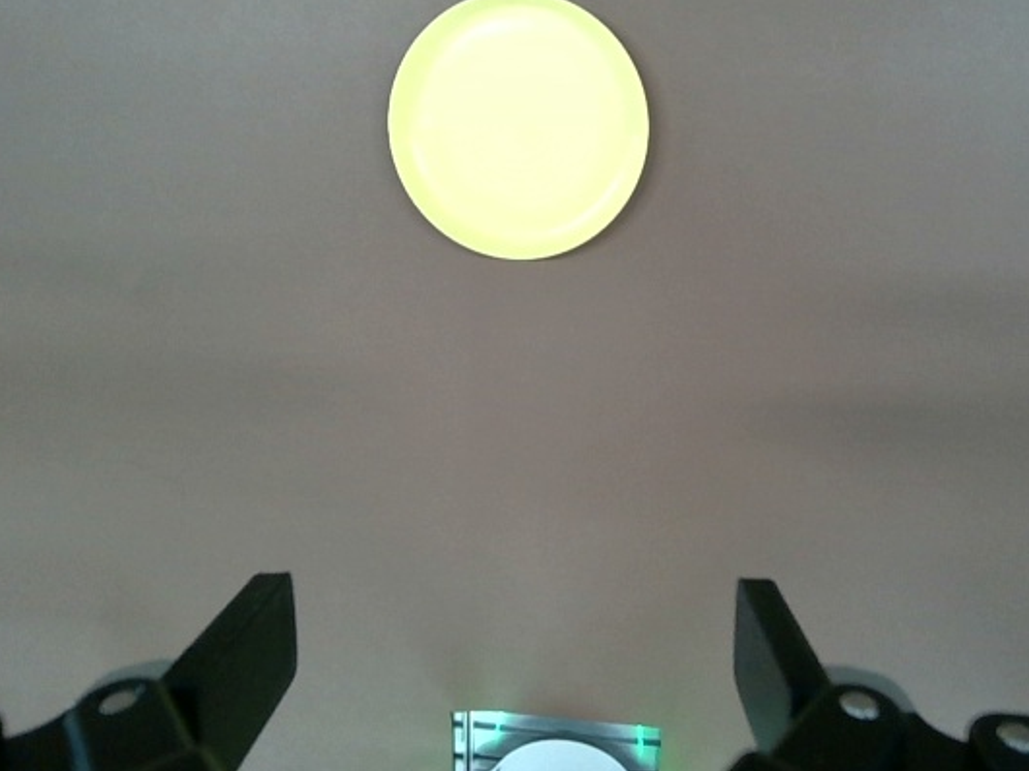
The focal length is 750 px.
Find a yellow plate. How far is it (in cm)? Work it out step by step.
Position in the image: (518, 117)
Edge pixels: (424, 30), (612, 218)
Apparent size = sqrt((612 - 424)^2 + (218 - 30)^2) = 266 px
Physical size: about 18.5 cm
Depth = focal length * physical size / apparent size = 750 * 18.5 / 266 = 52.2 cm
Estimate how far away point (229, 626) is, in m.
0.126
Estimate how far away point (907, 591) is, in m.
0.622
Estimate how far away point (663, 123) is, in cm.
53.5
